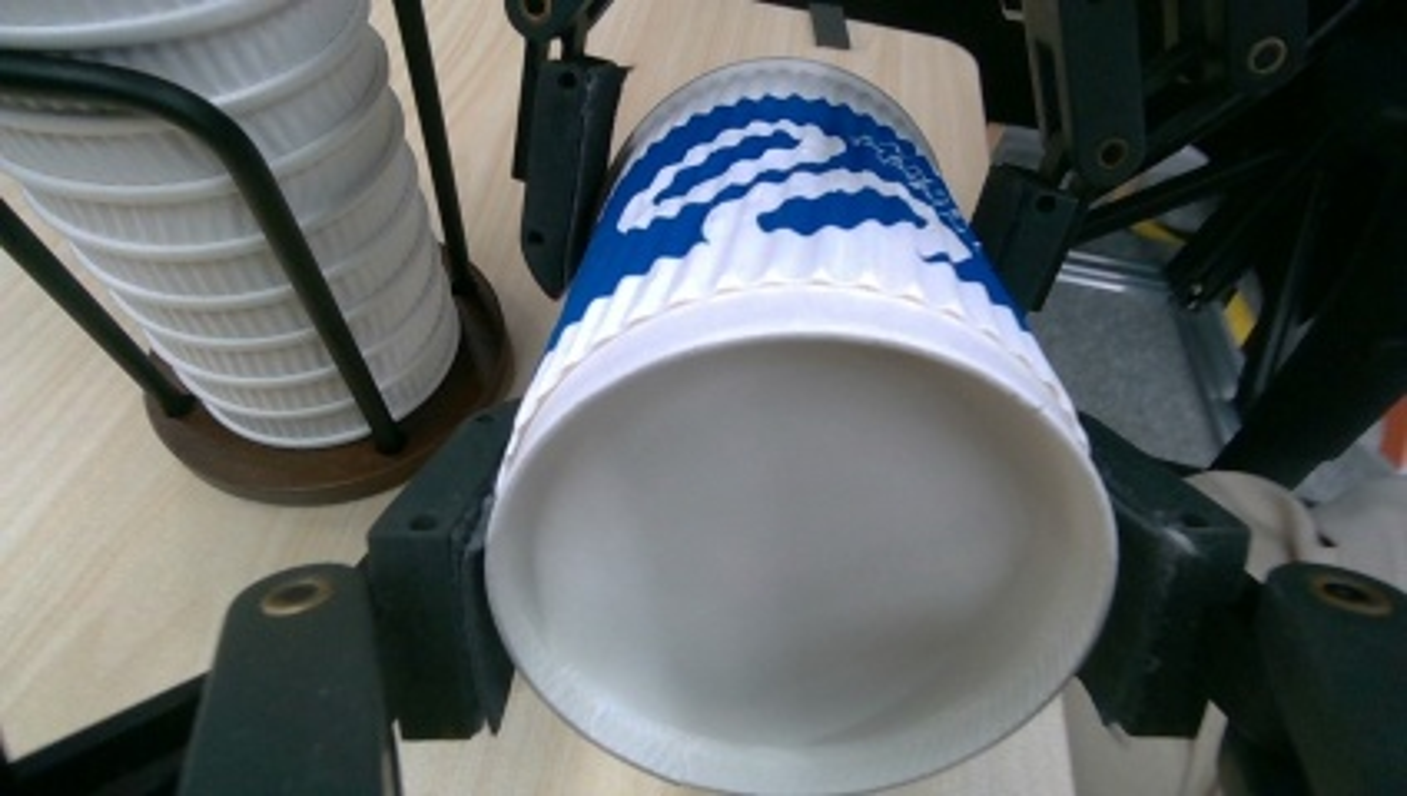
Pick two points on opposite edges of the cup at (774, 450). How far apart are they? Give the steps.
Real size ≈ 5.8 cm
Opposite edges: (492, 607), (1020, 314)
Apparent size = √((1020 − 492)² + (607 − 314)²) = 604 px
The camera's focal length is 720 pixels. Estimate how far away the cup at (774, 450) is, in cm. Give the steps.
Depth = focal length × real size ÷ apparent size = 720 × 5.8 ÷ 604 = 6.9 cm
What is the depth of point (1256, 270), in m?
1.17
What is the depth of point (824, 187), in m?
0.07
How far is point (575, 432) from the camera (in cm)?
6.2
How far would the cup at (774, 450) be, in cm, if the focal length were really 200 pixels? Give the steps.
Depth = focal length × real size ÷ apparent size = 200 × 5.8 ÷ 604 = 1.9 cm
